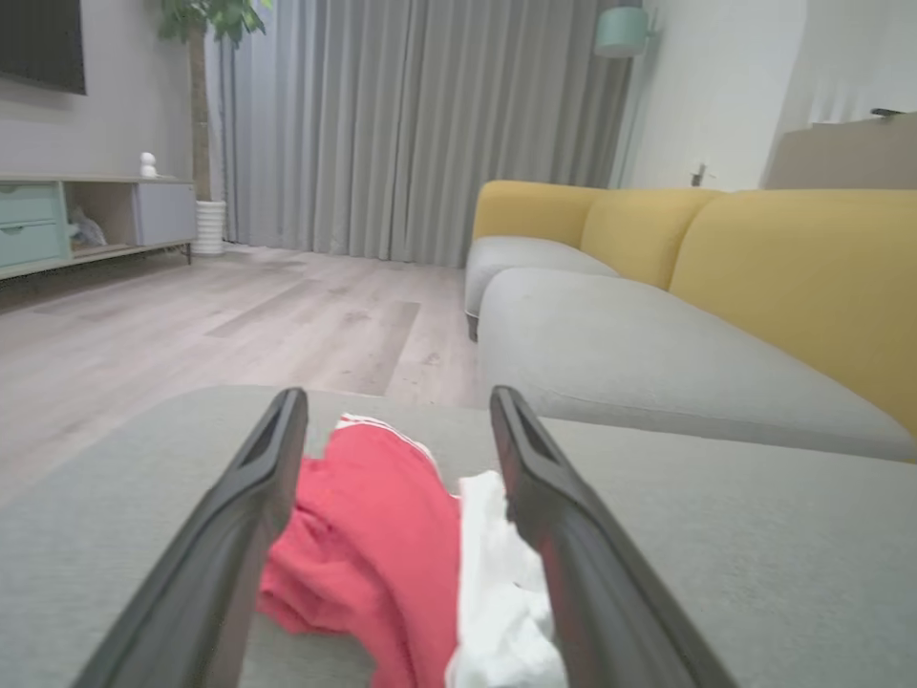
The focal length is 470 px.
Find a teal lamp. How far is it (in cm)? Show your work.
Position in the image: (622, 32)
Opposite edges: (596, 32), (649, 32)
Span in pixels = 649 - 596 = 53 px
Physical span: about 28.5 cm
Depth = focal length * physical span / span in pixels = 470 * 28.5 / 53 = 252.7 cm
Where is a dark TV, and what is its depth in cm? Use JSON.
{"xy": [10, 39], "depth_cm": 175.1}
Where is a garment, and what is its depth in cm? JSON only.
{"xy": [359, 579], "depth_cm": 19.7}
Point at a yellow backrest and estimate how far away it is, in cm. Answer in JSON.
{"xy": [856, 275], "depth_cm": 80.4}
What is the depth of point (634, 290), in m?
1.27
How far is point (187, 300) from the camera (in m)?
2.10
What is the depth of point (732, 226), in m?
1.24
